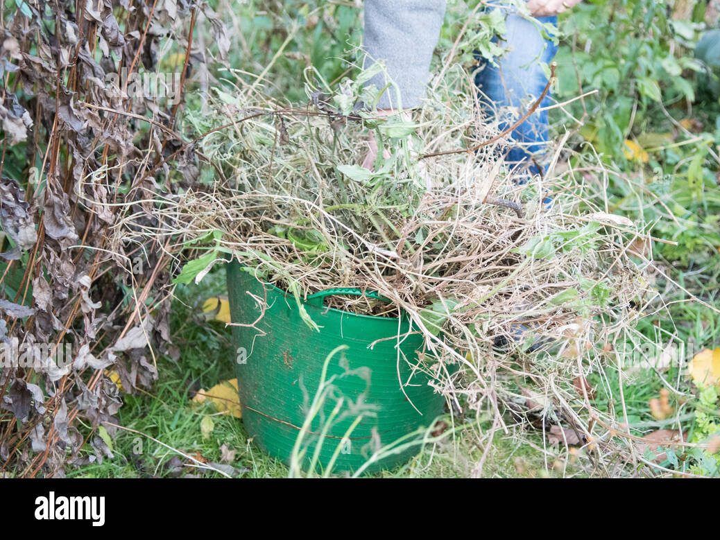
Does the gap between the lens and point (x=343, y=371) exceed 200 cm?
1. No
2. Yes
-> 1.
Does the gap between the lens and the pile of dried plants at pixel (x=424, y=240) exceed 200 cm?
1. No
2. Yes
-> 1.
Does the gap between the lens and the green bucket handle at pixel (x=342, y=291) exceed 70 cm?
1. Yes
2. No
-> 1.
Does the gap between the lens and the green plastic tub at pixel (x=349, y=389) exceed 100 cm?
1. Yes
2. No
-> 1.
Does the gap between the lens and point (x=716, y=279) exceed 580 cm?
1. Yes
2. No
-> 2.
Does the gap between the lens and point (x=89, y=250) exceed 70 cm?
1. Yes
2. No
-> 1.
